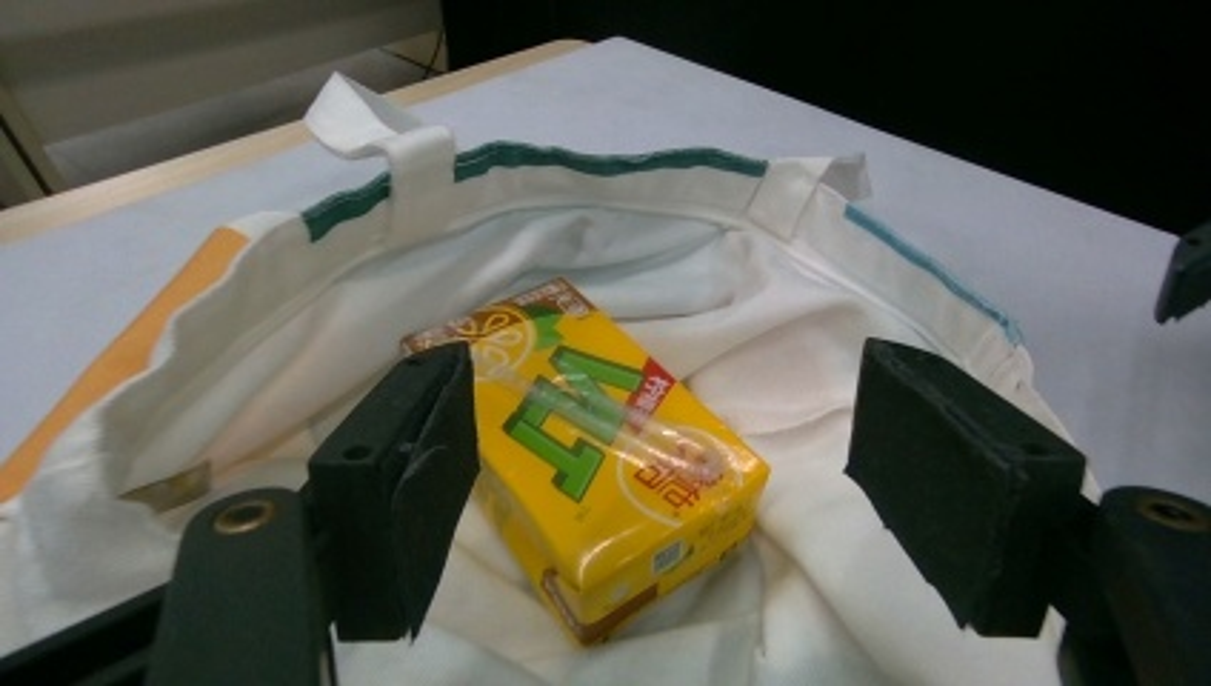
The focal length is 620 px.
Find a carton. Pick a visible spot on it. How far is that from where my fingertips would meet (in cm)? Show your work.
Where the fingertips would meet: pixel (658, 384), depth ~ 11.4 cm
Carton: pixel (615, 458), depth ~ 17.5 cm
Ahead = object depth - fingertip depth = 17.5 - 11.4 = 6.1 cm
Right of the fingertips ~ -0.7 cm
Down from the fingertips ~ 2.5 cm
Total distance = sqrt(ahead**2 + right**2 + down**2) = sqrt(6.1**2 + (-0.7)**2 + 2.5**2) = 6.6 cm
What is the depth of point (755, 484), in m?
0.173
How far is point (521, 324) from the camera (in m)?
0.211
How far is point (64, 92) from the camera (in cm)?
113.9
